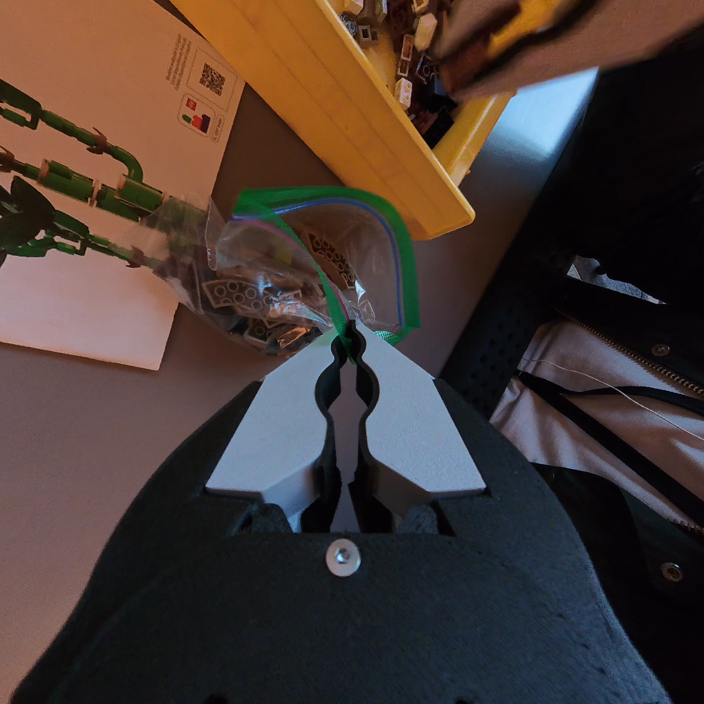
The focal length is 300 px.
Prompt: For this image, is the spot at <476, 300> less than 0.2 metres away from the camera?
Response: no

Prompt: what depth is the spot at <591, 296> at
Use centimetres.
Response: roughly 36.0 centimetres

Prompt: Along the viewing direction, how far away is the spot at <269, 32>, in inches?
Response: roughly 5.3 inches

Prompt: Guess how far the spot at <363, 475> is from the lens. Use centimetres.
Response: roughly 30.3 centimetres

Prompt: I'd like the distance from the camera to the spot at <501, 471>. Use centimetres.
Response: roughly 6.8 centimetres

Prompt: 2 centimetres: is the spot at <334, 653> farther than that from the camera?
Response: yes

